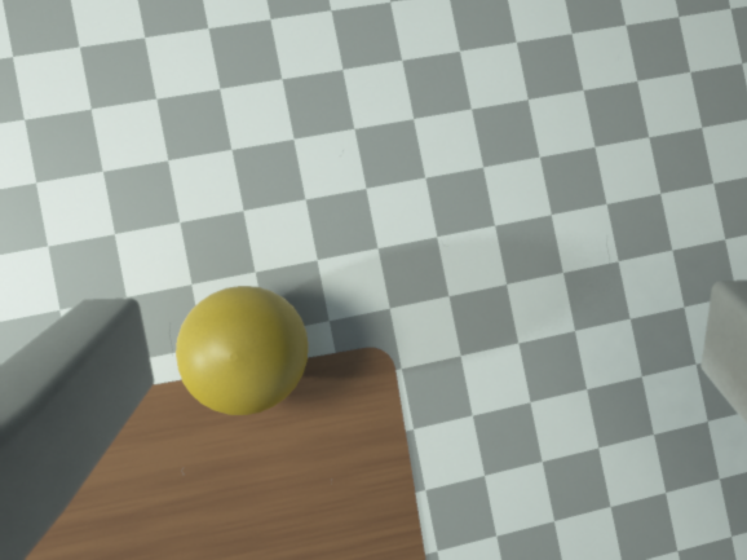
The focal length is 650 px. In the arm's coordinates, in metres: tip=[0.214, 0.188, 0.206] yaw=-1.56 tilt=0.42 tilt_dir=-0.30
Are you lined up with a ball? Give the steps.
Ball: pixel (242, 349)
Spot straight below the gripper: (371, 302)
Gap right in the image ~ -0.042 m
Gap up in the image ~ -0.012 m
Image right, in the arm's axes = (cos(yaw), sin(yaw)) = (cos(-1.56), sin(-1.56)) = (0.011, -1.000)
Image up, in the arm's axes = (-sin(yaw), cos(yaw)) = (1.000, 0.011)
Move = gap right * image right + gap up * image up = -0.042 * (0.011, -1.000) + (-0.012) * (1.000, 0.011) = (-0.012, 0.042) m
Target = tip + move = (0.214, 0.188) + (-0.012, 0.042) = (0.202, 0.230) m
Distance to move = sqrt((-0.012)**2 + 0.042**2) = 0.044 m
Lined up (within 0.02 m)? 0.044 >= 0.02, so no
